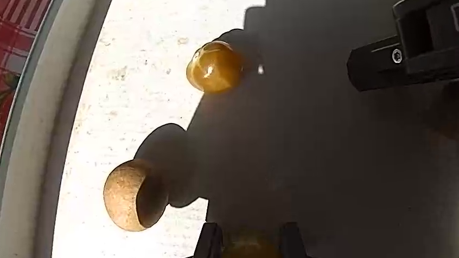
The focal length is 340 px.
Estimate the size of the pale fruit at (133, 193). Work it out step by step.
True span: about 2.5 cm
Endpoints: (119, 165), (150, 226)
Span in the image = sqrt((150 - 119)^2 + (226 - 165)^2) = 68 px
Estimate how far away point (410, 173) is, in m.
0.138
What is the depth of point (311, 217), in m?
0.132
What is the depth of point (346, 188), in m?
0.136
